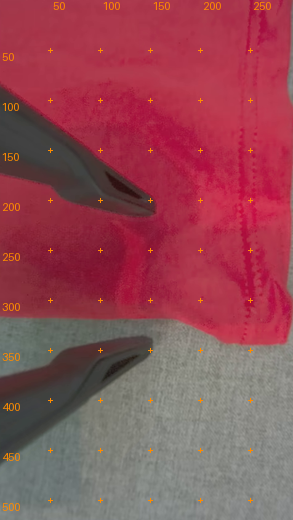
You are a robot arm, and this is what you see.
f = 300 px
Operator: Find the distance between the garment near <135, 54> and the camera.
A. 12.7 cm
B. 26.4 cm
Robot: A
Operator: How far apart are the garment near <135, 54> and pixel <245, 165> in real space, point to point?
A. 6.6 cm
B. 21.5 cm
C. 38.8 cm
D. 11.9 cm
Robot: A
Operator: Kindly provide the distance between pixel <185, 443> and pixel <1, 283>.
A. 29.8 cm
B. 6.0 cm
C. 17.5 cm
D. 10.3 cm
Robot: D
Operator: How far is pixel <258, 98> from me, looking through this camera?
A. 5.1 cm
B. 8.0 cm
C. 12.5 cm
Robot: C
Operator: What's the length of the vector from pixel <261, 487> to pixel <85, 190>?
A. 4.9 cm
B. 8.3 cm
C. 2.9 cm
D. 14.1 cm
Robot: D
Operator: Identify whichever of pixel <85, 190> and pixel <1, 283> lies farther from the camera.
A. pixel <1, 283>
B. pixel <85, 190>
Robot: A
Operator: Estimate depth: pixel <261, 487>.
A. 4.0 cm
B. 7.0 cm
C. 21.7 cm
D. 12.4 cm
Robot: D
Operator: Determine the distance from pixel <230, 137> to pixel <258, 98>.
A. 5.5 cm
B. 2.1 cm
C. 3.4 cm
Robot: B
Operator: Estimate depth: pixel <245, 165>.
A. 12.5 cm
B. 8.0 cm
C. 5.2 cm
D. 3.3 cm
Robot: A
